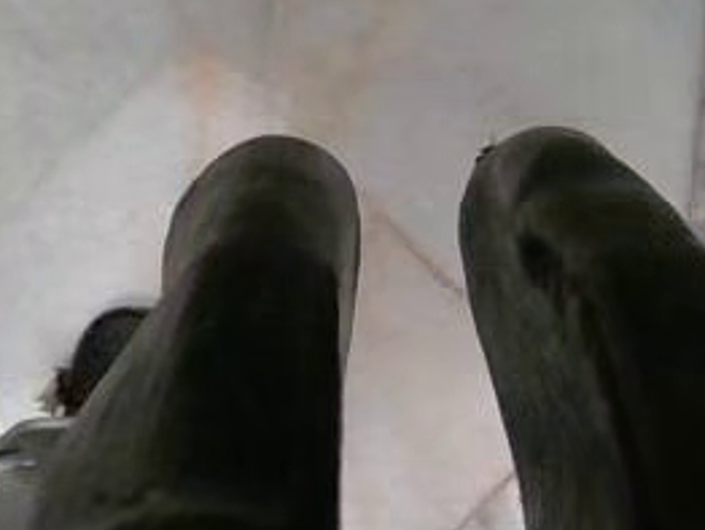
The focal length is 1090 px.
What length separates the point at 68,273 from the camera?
0.625m

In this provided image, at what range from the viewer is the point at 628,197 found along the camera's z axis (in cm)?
7.9

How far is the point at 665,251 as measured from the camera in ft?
0.239

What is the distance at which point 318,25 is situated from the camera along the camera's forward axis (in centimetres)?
63.1

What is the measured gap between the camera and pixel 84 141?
626mm

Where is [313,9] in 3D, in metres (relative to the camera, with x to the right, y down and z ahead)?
(-0.021, -0.145, 0.631)

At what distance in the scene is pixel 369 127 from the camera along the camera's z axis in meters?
0.633

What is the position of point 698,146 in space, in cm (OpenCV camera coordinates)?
(21.0, -7.2, 66.0)

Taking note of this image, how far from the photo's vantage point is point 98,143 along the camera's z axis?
0.626 meters

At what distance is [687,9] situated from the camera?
0.646 m

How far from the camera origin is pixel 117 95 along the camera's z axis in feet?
2.056

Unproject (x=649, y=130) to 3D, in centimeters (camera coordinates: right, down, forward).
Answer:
(17.7, -8.0, 64.7)
